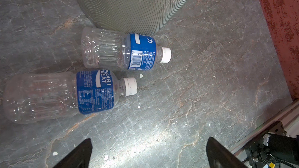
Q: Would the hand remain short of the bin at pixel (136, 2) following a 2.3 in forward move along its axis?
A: Yes.
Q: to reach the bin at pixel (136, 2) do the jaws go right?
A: No.
